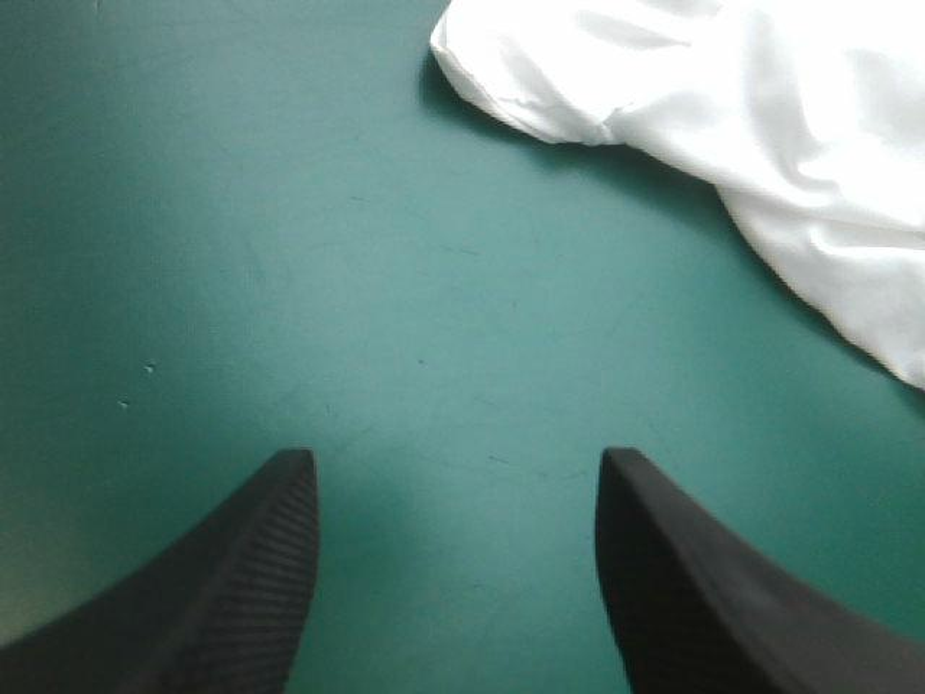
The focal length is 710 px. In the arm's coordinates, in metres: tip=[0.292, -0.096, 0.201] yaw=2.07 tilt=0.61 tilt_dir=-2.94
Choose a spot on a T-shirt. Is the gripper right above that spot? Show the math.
T-shirt: pixel (752, 129)
Where the gripper would land: (391, 484)
Offset right in the picture: about 0.132 m
Offset up in the picture: about 0.125 m
Picture right, in the arm's axes = (cos(yaw), sin(yaw)) = (cos(2.07), sin(2.07)) = (-0.479, 0.878)
Picture up, in the arm's axes = (-sin(yaw), cos(yaw)) = (-0.878, -0.479)
Move = offset right * picture right + offset up * picture up = 0.132 * (-0.479, 0.878) + 0.125 * (-0.878, -0.479) = (-0.173, 0.056) m
Goal = tip + move = (0.292, -0.096) + (-0.173, 0.056) = (0.119, -0.040) m
Length of the move = sqrt((-0.173)^2 + 0.056^2) = 0.182 m
Lined up (within 0.02 m)? 0.182 >= 0.02, so no
